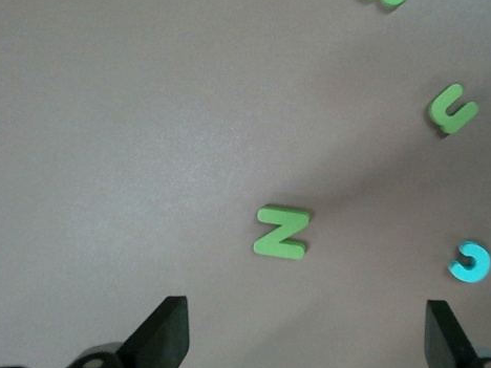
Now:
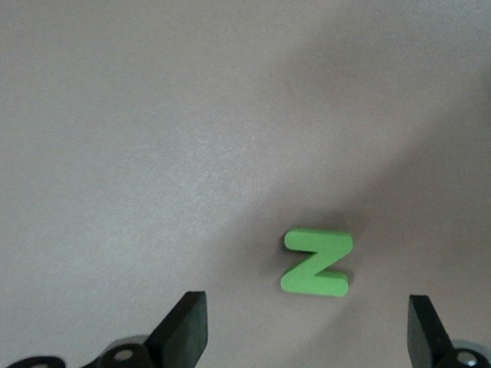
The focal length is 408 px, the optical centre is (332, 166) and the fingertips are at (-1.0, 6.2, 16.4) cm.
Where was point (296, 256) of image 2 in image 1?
[266, 227]
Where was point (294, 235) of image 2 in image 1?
[265, 211]
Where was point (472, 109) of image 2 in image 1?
[405, 123]
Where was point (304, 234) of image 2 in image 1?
[273, 211]
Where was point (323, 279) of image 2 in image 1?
[286, 245]
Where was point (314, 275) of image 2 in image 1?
[279, 242]
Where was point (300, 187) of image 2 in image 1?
[271, 175]
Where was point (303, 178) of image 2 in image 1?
[274, 169]
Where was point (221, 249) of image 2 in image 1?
[210, 219]
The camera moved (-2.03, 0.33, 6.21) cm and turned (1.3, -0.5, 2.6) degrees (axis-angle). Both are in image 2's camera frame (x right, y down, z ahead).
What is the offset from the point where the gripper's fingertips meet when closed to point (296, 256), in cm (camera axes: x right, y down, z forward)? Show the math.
Same point in image 1: (266, 227)
Lens distortion: small, but the shift is too small to rely on once the turn is undone
Depth ≈ 19.7 cm
Right of the camera = (x - centre x) × depth / focal length = (296 - 332) × 19.7 / 408 = -1.7 cm
Down from the camera = (y - centre y) × depth / focal length = (256 - 166) × 19.7 / 408 = 4.3 cm
From the fingertips = (right, down, depth) - fingertips = (-1.7, 4.3, 19.7) - (-1.0, 6.2, 16.4) = (-0.7, -1.9, 3.3) cm
Is that point where the fingertips would close? no
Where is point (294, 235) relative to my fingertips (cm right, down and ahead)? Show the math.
Same point in image 1: (265, 211)
Lens distortion: small
Without the rotation = (265, 211) rotated by (-1.3, 0.5, -2.6) degrees = (271, 223)
Disparity in x = 271 - 294 = -23 px
Pixels from centre = 271 - 332 = -61 px
Depth = (focal length × move right - pixels from centre × move ahead) / disparity = (408 × (-2.03) - (-61) × 6.21) / (-23) = (-828.24 - (-378.81)) / (-23) = -449.43 / (-23) = 19.5 cm
Right of the camera = (x - centre x) × depth / focal length = (294 - 332) × 19.5 / 408 = -1.8 cm
Down from the camera = (y - centre y) × depth / focal length = (235 - 166) × 19.5 / 408 = 3.3 cm
From the fingertips = (right, down, depth) - fingertips = (-1.8, 3.3, 19.5) - (-1.0, 6.2, 16.4) = (-0.8, -2.9, 3.1) cm
Is that point where the fingertips would close? no
